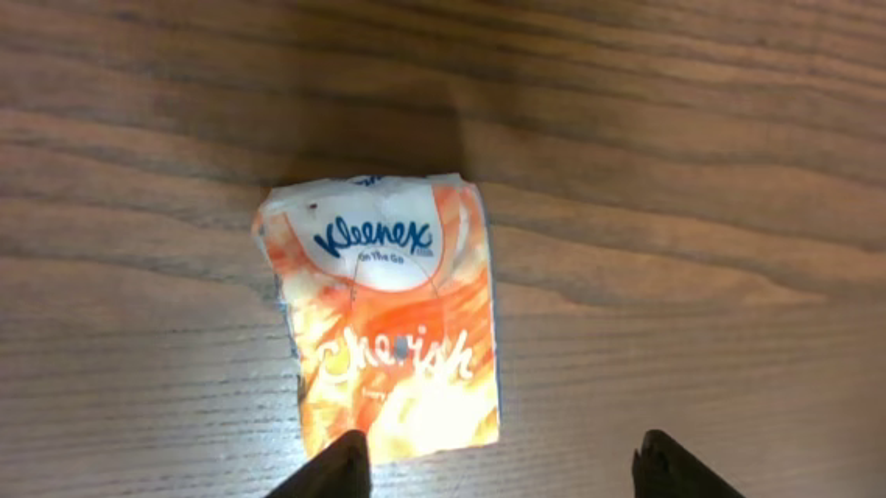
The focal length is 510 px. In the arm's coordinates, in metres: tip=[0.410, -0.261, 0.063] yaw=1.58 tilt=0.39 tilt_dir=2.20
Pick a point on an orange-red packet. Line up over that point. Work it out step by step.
Orange-red packet: at (374, 243)
Where the gripper would land: (450, 378)
Error right in the picture ~ -0.017 m
Error up in the picture ~ 0.036 m
Picture right, in the arm's axes = (cos(yaw), sin(yaw)) = (cos(1.58), sin(1.58)) = (-0.009, 1.000)
Picture up, in the arm's axes = (-sin(yaw), cos(yaw)) = (-1.000, -0.009)
Move = error right * picture right + error up * picture up = -0.017 * (-0.009, 1.000) + 0.036 * (-1.000, -0.009) = (-0.036, -0.017) m
Goal = tip + move = (0.410, -0.261) + (-0.036, -0.017) = (0.374, -0.278) m
Length of the move = sqrt((-0.036)**2 + (-0.017)**2) = 0.040 m
Lined up before moving (within 0.02 m)? 0.040 >= 0.02, so no
